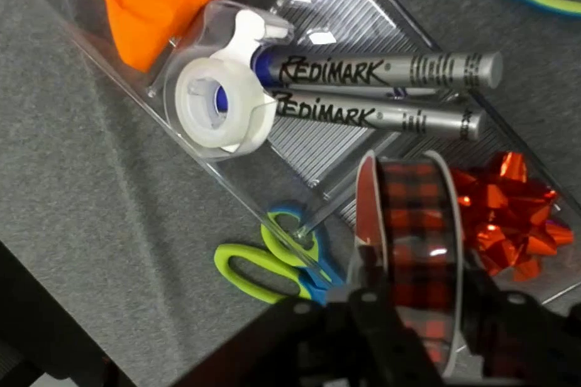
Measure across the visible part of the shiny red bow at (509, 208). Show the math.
Real size ≈ 6.6 cm
Edge pixels: (493, 157), (531, 277)
Apparent size = √((531 - 493)² + (277 - 157)²) = 126 px
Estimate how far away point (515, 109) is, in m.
0.26
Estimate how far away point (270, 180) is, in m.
0.31
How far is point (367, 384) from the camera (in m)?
0.10
